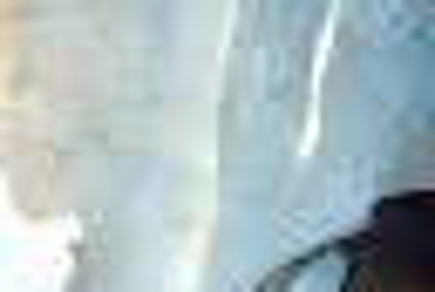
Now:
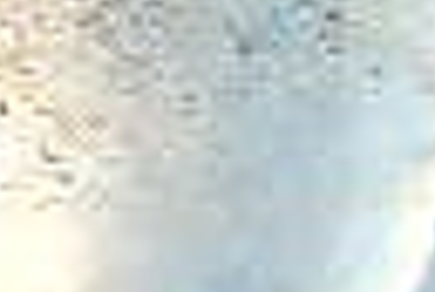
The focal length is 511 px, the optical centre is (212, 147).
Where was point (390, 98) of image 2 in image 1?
[150, 187]
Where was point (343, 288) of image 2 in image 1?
out of view
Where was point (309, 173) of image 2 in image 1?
[99, 229]
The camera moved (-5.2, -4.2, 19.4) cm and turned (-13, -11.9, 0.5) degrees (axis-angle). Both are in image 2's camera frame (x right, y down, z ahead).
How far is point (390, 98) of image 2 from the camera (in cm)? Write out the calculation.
In image 1: (150, 187)
Lens distortion: too large to triangulate
Estimated depth ≈ 25.0 cm
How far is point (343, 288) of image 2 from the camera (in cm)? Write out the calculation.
In image 1: out of view, so can't triangulate
Estimated depth ≈ 31.0 cm
